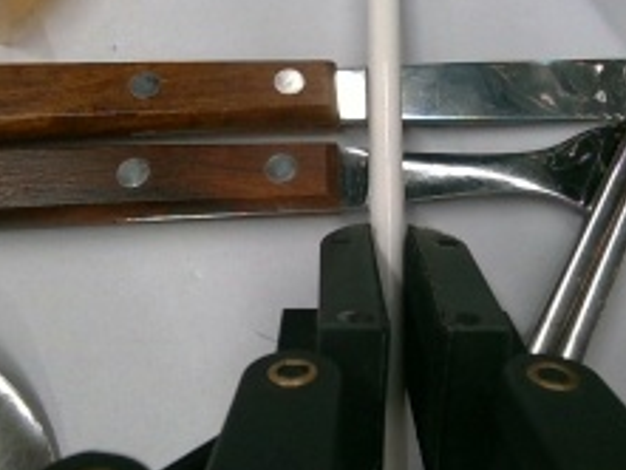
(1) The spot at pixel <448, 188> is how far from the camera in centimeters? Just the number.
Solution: 11.3
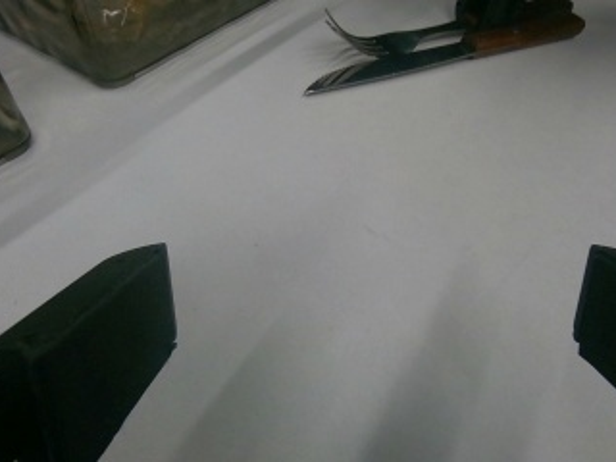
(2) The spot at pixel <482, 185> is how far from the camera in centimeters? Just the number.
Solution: 17.4
